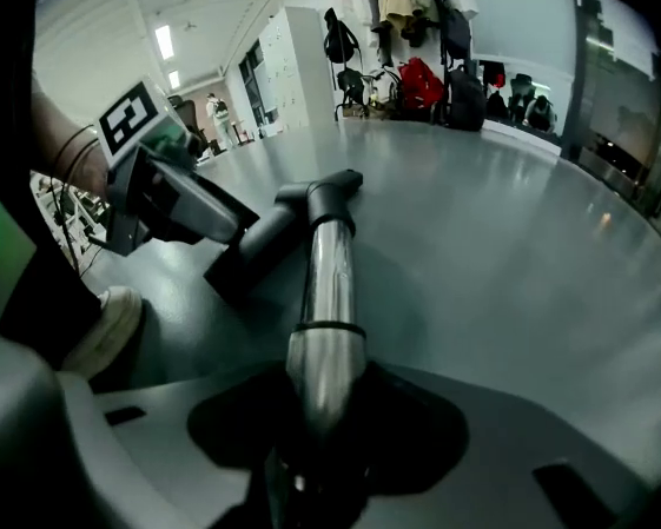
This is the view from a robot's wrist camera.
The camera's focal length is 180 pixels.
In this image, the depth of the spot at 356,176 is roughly 28.3 cm.
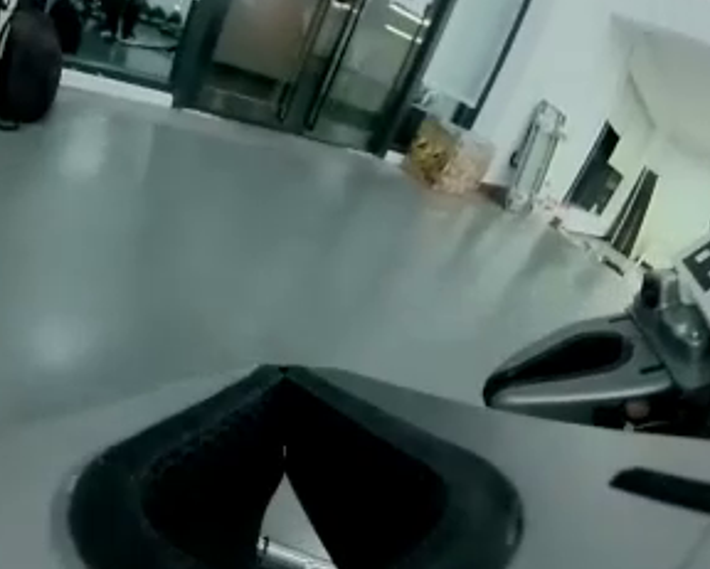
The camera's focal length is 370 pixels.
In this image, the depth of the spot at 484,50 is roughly 297.9 cm.
